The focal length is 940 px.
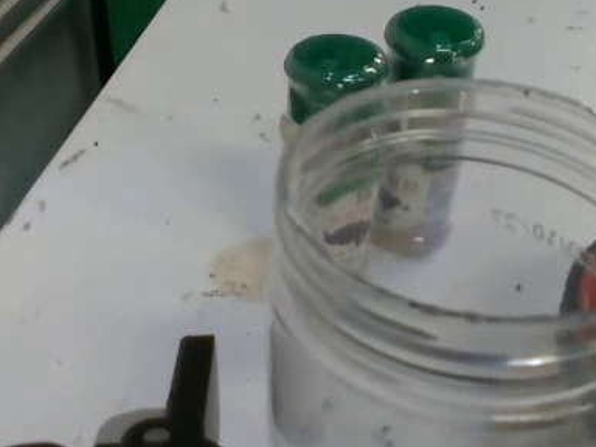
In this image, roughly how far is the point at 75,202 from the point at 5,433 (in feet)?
0.44

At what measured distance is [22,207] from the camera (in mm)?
431

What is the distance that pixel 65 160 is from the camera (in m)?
0.46

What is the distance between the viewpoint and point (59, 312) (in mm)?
377

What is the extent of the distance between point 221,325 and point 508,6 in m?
0.33

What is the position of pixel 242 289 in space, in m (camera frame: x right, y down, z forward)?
(-0.023, 0.027, 0.389)

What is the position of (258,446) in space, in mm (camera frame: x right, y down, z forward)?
(-14, 77, 326)

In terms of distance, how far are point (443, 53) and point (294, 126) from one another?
60 millimetres

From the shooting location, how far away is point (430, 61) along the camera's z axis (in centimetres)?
34.4

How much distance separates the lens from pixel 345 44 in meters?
0.34

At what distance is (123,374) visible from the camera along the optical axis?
1.156ft

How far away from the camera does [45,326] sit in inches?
14.60

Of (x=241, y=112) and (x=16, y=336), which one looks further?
(x=241, y=112)

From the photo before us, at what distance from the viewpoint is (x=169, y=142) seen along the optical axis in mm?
476

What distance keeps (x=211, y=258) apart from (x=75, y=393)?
0.09 meters

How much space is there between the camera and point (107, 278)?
394 mm

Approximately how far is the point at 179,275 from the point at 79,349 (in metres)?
0.06

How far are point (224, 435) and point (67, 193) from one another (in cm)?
16.3

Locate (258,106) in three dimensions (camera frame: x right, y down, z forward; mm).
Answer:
(-21, -63, 503)
